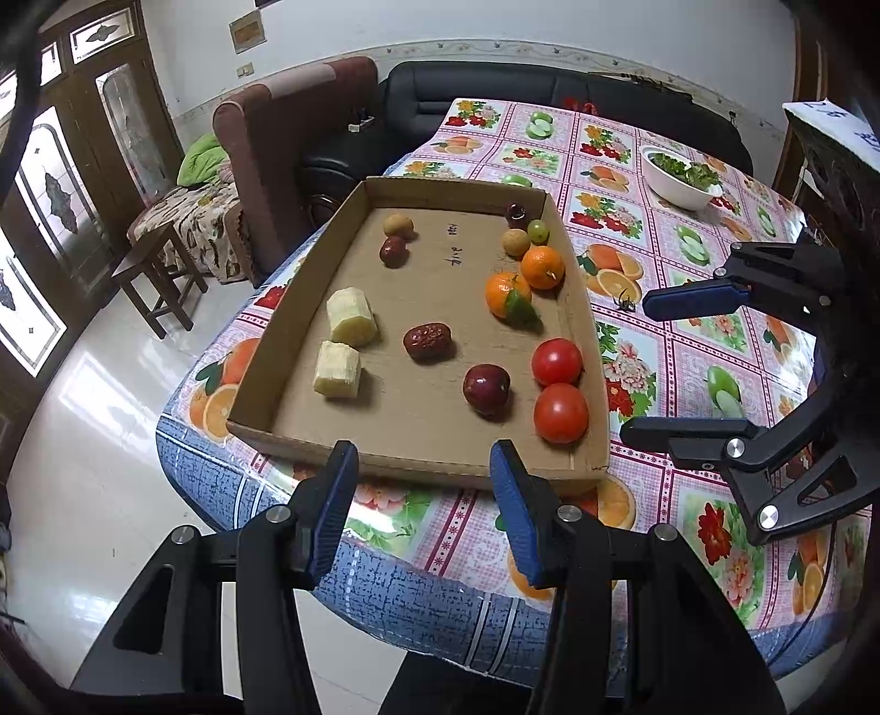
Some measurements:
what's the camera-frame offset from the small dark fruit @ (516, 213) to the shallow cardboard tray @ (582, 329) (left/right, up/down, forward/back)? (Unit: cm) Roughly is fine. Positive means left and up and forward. -1, -13, -10
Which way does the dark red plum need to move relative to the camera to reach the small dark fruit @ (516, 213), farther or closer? farther
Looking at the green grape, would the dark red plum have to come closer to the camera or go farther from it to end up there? farther
